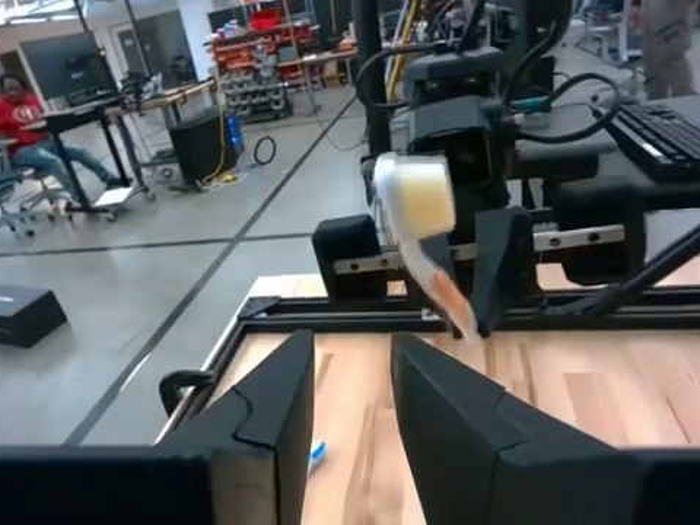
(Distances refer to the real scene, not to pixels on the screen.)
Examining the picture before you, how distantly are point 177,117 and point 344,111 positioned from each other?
228.1 cm

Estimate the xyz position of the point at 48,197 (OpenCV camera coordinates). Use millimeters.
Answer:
(-2759, -596, 4084)

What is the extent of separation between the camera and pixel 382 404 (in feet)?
1.904

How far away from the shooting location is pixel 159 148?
489.9 centimetres

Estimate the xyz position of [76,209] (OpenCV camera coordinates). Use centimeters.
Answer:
(-249.0, -48.6, 408.5)

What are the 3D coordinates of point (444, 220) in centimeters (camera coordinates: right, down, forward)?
(2.2, -1.0, 11.2)

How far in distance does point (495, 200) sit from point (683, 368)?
43.1 centimetres

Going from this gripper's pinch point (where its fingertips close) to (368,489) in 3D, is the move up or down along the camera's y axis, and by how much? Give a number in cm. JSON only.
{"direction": "down", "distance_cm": 21.1}

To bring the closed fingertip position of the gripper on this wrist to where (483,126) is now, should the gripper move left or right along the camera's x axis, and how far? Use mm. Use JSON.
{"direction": "right", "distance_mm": 73}

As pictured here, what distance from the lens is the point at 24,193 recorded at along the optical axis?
13.702ft

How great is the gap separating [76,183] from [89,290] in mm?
1558

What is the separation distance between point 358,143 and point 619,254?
4.812 m

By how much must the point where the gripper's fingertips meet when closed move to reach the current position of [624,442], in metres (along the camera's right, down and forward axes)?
(0.274, 0.161, 0.384)

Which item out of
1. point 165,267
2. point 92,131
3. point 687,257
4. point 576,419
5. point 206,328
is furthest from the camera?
point 92,131

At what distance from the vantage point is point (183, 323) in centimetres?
239.3

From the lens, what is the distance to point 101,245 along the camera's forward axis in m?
3.512

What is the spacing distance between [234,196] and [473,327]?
13.217 ft

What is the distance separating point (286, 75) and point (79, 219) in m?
3.027

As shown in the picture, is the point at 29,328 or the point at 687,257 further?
the point at 29,328

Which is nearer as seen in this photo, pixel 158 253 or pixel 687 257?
pixel 687 257

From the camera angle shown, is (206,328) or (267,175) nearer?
(206,328)

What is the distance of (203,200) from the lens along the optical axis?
410.0 cm

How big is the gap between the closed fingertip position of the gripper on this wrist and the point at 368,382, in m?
0.526

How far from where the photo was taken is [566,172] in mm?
885

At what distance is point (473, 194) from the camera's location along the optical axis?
29.7 centimetres

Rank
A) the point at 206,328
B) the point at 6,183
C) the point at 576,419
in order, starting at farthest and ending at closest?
the point at 6,183 → the point at 206,328 → the point at 576,419

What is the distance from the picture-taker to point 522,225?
0.869 feet
